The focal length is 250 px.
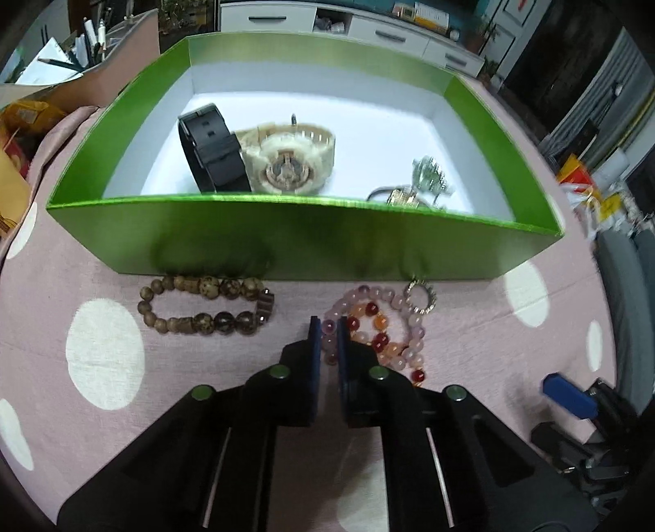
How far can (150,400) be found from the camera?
9.5 centimetres

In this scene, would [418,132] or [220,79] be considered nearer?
[220,79]

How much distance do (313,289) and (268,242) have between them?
0.052 metres

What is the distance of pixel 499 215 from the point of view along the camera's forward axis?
0.533 ft

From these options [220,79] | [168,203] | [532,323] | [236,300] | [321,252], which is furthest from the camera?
[220,79]

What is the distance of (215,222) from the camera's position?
0.080 metres

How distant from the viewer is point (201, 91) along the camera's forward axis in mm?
196

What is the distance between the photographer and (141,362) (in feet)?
0.336

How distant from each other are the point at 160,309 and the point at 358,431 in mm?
128

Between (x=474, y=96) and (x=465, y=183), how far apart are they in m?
0.089

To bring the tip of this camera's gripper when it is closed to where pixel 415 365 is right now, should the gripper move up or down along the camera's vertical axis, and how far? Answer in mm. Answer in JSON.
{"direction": "down", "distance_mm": 27}

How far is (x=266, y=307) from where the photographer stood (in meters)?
0.125

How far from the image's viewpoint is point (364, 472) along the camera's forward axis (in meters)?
0.100

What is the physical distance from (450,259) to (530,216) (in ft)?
0.269

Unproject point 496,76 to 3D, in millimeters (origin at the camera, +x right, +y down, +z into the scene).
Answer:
(1737, -1874, 1605)

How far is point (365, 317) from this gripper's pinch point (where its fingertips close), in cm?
2.3

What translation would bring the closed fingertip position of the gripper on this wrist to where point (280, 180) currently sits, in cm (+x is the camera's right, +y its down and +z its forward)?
(-2.8, -8.2, 1.3)

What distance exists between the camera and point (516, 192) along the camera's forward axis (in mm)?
142

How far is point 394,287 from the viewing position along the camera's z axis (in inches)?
5.88

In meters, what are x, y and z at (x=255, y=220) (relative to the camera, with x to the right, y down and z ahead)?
(-0.024, -0.013, 0.082)

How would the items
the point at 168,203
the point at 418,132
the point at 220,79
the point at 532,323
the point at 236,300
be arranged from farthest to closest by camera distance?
the point at 418,132 > the point at 220,79 > the point at 532,323 > the point at 236,300 > the point at 168,203

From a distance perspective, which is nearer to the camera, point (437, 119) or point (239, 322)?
point (239, 322)

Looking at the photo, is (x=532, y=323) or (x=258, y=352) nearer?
(x=258, y=352)

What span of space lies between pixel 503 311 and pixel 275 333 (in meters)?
0.170

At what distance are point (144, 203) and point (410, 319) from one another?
0.479ft

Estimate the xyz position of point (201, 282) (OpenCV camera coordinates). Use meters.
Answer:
(-0.067, 0.012, 0.121)

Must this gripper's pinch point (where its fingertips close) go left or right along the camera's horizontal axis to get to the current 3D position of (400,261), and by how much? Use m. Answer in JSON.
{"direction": "right", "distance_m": 0.037}
